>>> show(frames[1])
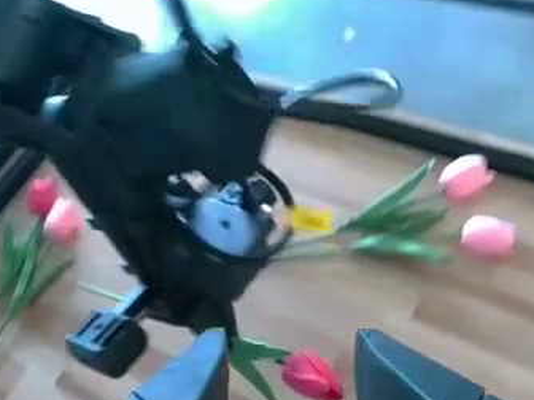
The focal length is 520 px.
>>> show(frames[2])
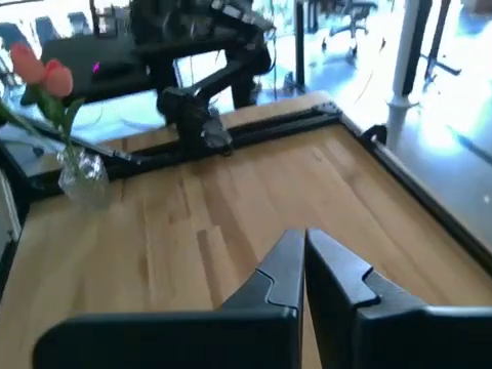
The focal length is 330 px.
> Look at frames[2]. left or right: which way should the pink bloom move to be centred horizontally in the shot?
Right
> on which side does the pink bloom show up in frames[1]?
Right
